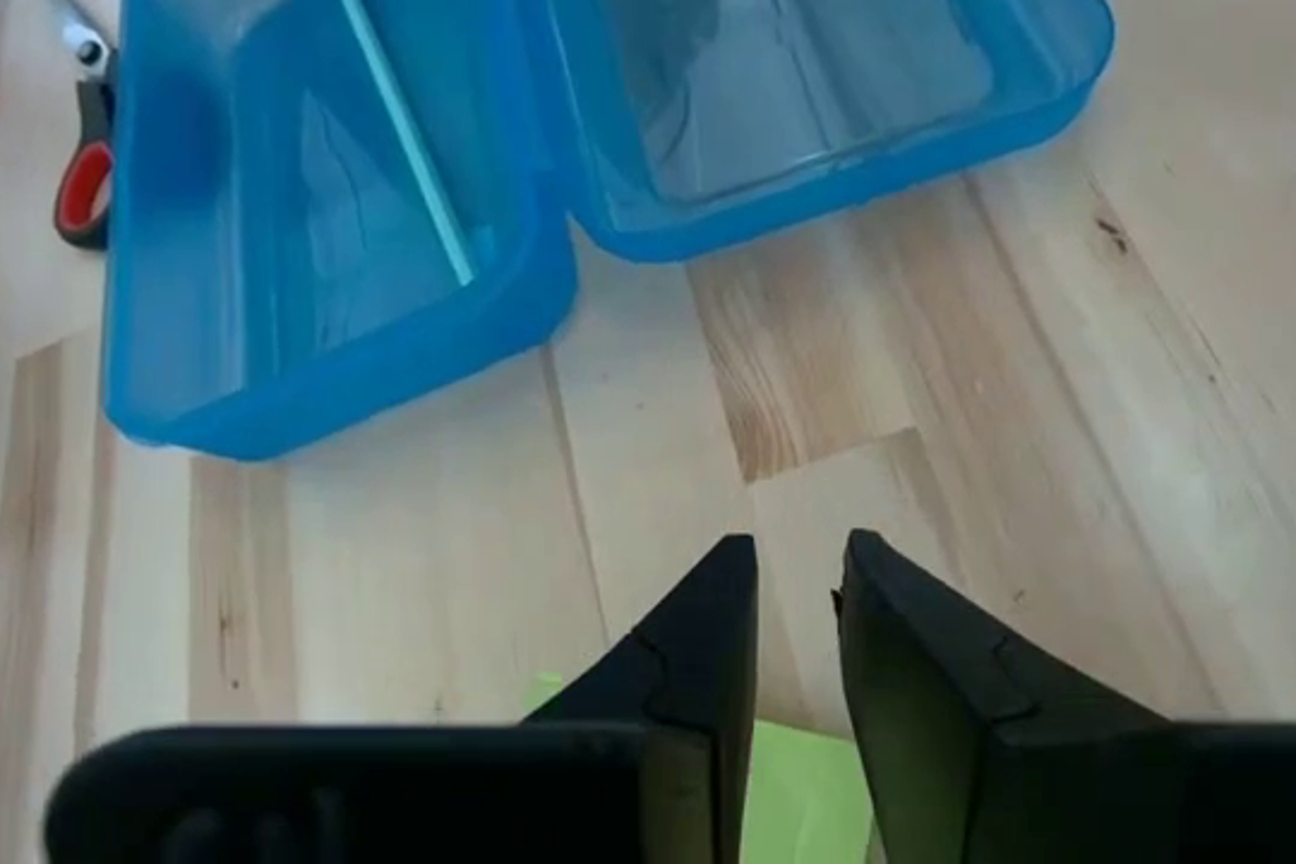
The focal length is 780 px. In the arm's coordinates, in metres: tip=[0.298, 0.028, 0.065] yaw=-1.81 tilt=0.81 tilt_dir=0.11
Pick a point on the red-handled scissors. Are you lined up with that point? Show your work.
Red-handled scissors: at (87, 176)
Spot straight below the gripper: (871, 637)
Gap right in the picture ≈ -0.283 m
Gap up in the picture ≈ 0.182 m
Picture right, in the arm's axes = (cos(yaw), sin(yaw)) = (cos(-1.81), sin(-1.81)) = (-0.237, -0.972)
Picture up, in the arm's axes = (-sin(yaw), cos(yaw)) = (0.972, -0.237)
Move = gap right × picture right + gap up × picture up = -0.283 × (-0.237, -0.972) + 0.182 × (0.972, -0.237) = (0.244, 0.232) m
Target = tip + move = (0.298, 0.028) + (0.244, 0.232) = (0.542, 0.260) m
Length of the move = √(0.244² + 0.232²) = 0.337 m
Lined up (within 0.02 m)? 0.337 ≥ 0.02, so no
